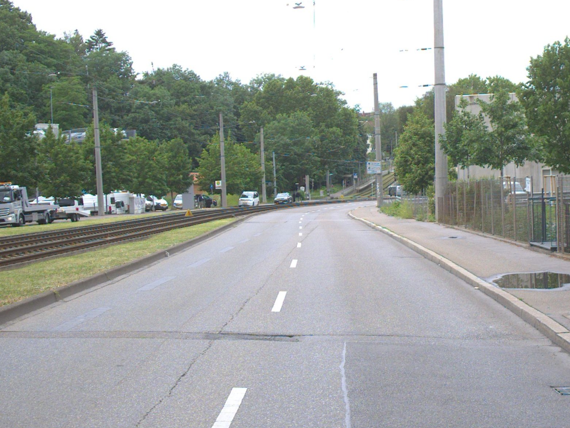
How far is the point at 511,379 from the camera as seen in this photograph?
34.7ft

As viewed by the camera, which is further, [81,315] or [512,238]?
[512,238]

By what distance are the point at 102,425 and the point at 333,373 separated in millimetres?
2886

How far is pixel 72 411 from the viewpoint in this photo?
29.0 ft

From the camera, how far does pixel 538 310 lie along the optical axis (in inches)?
605

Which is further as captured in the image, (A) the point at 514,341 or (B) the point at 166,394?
(A) the point at 514,341

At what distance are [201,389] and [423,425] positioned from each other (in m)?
2.22

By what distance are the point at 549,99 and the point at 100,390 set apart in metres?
49.6

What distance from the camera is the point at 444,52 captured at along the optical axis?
2212 inches

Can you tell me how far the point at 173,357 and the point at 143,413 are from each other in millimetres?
2788

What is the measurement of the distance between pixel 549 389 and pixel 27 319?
714 centimetres

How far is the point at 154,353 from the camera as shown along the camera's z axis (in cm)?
1193

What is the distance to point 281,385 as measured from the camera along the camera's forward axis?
1022 centimetres

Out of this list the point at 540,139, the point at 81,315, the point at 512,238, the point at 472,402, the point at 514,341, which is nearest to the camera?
the point at 472,402

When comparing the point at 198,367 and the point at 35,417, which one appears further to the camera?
the point at 198,367

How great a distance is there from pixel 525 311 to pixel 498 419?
288 inches

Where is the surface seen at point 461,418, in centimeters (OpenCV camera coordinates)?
(121, 139, 859)

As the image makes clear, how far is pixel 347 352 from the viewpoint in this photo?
12144 mm

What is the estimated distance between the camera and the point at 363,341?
43.1 ft

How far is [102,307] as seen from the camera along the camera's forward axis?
653 inches

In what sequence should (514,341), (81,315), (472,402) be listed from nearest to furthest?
1. (472,402)
2. (514,341)
3. (81,315)

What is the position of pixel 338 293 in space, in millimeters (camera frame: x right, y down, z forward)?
(804, 1184, 18793)

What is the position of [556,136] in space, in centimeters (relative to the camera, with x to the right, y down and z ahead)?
(1234, -350, 5668)
